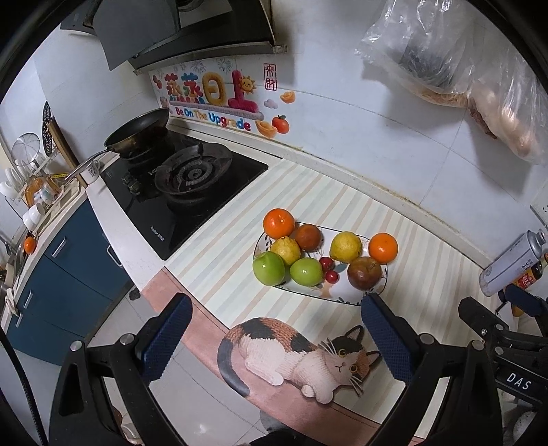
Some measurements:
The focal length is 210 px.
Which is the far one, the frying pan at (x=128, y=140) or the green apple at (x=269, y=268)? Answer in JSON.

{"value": "frying pan"}

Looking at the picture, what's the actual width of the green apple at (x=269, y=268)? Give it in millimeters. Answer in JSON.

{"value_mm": 53}

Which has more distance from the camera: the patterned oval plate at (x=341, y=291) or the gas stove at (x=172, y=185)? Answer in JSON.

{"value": "gas stove"}

